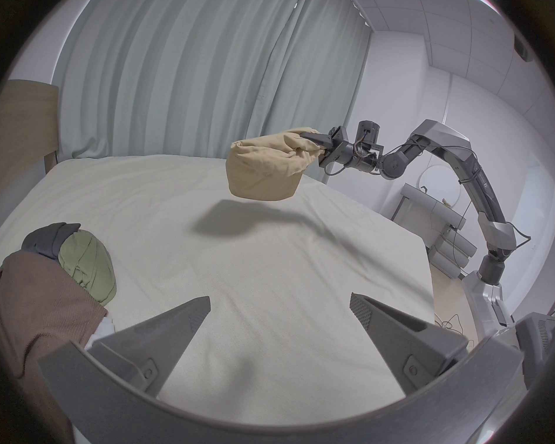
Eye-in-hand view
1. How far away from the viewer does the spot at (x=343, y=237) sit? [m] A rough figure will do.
0.47 metres.
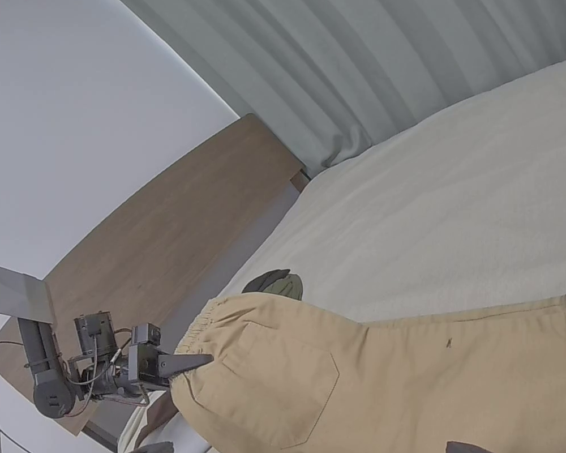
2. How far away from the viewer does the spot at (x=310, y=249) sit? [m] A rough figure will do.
0.76 metres.
